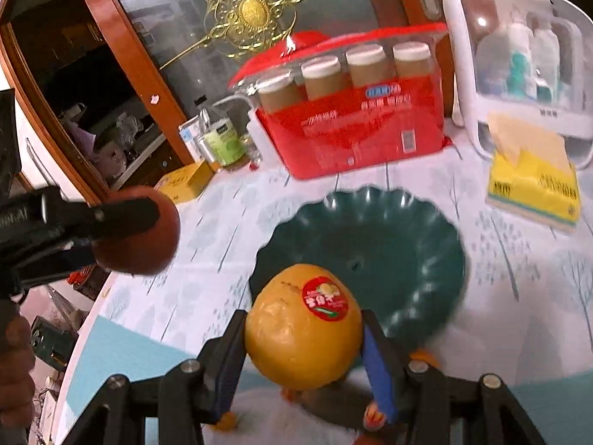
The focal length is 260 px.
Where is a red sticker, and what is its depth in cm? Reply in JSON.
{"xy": [324, 299], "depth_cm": 10.2}
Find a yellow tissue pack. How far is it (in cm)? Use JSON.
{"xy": [524, 187], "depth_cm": 21.9}
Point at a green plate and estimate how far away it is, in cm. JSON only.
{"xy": [391, 245], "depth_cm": 29.0}
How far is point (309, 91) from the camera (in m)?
0.319
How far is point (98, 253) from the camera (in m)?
0.128
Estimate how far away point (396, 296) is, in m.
0.247
